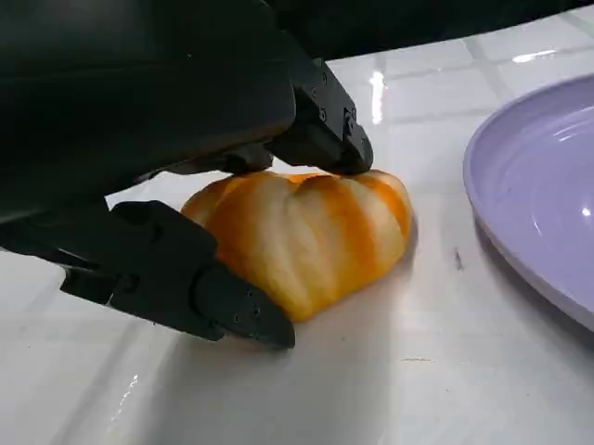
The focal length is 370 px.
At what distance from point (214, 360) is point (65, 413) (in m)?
0.061

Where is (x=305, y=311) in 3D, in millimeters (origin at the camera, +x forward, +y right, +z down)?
(139, 1, 33)

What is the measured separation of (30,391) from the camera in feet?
0.504

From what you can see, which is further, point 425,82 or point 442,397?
point 425,82

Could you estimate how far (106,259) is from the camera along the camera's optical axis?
0.076 meters

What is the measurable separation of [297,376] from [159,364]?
6.0 centimetres

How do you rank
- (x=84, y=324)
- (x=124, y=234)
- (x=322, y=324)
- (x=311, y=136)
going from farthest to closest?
(x=84, y=324)
(x=322, y=324)
(x=311, y=136)
(x=124, y=234)

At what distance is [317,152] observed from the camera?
0.125 meters

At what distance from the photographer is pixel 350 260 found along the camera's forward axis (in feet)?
0.463

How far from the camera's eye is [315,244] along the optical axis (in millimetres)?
136

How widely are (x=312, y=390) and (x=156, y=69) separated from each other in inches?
4.36

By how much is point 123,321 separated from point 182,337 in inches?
1.45

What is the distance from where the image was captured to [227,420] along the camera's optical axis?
12.6 cm

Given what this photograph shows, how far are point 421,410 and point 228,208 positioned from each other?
0.308 feet

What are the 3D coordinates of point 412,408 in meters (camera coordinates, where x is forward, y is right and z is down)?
(0.115, 0.035, 0.059)

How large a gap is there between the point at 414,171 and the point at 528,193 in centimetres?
6.3

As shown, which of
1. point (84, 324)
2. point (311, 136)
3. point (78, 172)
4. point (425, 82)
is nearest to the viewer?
point (78, 172)

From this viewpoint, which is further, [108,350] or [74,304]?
[74,304]

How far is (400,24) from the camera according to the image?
531mm

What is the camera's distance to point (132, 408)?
0.137 meters

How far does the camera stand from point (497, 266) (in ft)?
0.493

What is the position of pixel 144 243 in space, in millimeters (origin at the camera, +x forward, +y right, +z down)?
(84, -36, 5)

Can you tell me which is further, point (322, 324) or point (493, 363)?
point (322, 324)
